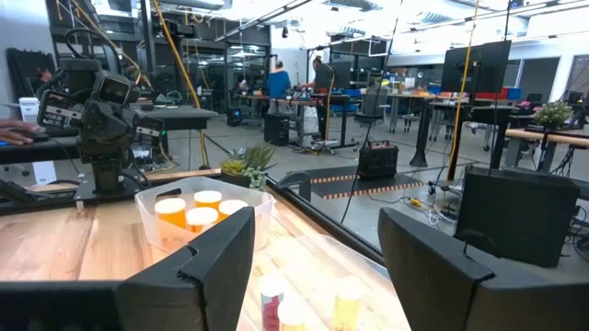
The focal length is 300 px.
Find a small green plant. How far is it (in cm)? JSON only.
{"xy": [555, 113], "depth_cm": 200.2}
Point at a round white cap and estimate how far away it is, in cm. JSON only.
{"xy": [172, 205], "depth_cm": 47.9}
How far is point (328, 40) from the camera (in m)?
5.506
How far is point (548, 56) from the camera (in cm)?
482.0
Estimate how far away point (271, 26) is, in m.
5.458
